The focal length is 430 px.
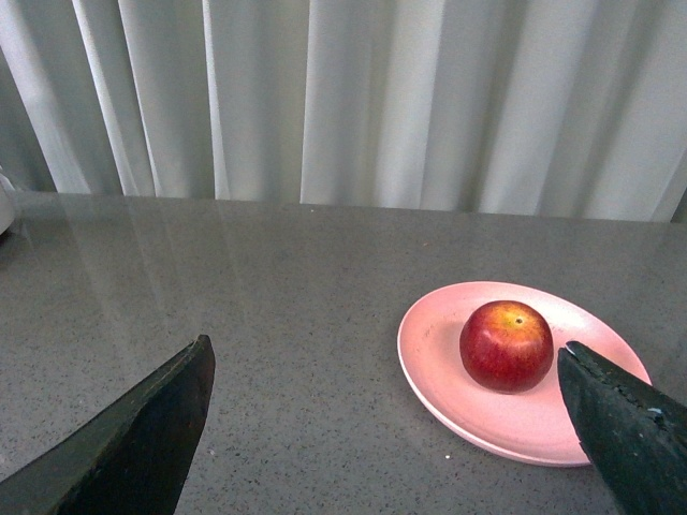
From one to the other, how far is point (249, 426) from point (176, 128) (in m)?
0.531

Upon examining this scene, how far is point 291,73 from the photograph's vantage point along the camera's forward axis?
650mm

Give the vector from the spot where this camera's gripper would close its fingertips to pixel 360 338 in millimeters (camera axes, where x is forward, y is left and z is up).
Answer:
(350, -9, -57)

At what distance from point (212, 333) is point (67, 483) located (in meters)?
0.415

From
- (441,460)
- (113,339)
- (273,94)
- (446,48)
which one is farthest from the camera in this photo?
(273,94)

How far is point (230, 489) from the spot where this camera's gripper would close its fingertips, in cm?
27.0

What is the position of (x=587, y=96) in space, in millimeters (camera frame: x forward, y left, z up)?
(629, -363, 249)

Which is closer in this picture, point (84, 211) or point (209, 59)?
point (209, 59)

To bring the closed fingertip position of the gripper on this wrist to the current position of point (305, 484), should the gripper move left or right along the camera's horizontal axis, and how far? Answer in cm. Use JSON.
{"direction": "left", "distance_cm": 3.6}

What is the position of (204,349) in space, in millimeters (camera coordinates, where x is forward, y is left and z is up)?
(95, 31, -19)

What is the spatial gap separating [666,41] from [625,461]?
2.361 feet

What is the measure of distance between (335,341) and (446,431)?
14.5 cm

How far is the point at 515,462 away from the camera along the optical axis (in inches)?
12.99

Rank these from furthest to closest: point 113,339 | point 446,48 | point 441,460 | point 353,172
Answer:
point 353,172
point 446,48
point 113,339
point 441,460

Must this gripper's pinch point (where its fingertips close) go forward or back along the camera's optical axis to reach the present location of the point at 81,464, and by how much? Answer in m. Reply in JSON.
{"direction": "back", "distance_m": 0.039}

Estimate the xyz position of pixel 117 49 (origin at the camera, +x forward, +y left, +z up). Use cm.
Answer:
(63.1, 33.5, 31.8)

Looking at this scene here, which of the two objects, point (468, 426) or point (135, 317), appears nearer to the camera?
point (468, 426)

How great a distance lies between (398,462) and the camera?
12.99 inches

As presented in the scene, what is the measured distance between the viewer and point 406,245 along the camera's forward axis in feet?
2.061

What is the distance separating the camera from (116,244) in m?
0.634

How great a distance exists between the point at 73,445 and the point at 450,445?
1.072 feet

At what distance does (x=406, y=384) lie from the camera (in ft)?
1.303

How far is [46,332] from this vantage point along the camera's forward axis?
0.462m

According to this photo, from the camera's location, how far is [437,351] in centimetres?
42.9

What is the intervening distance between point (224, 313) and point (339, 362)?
0.501 feet

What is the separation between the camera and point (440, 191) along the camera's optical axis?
0.724 m
